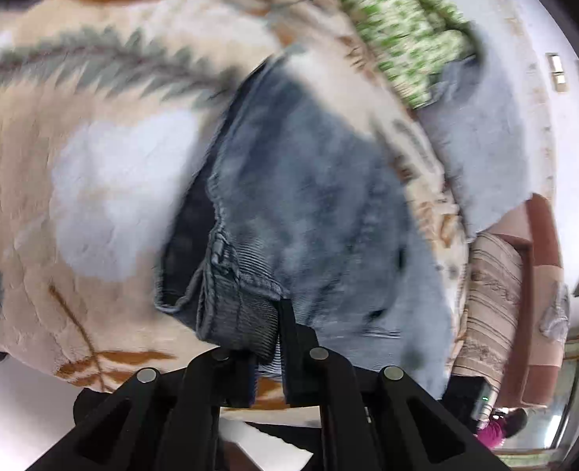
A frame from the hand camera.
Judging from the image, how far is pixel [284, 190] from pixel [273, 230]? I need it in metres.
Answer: 0.026 metres.
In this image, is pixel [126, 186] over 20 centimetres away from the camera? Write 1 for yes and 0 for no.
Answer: 0
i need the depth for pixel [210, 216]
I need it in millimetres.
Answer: 114 millimetres.
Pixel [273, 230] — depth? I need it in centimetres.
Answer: 13.6 centimetres.
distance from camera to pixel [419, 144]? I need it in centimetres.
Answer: 44.7 centimetres.
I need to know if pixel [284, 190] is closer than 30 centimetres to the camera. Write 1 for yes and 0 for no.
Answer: 1
